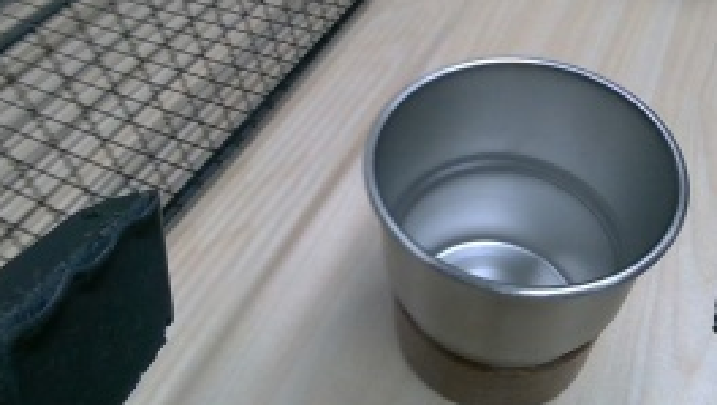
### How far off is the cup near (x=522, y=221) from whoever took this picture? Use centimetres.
approximately 21.4 cm

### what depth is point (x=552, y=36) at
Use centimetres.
approximately 30.6 cm

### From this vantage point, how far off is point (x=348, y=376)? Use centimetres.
approximately 20.4 cm

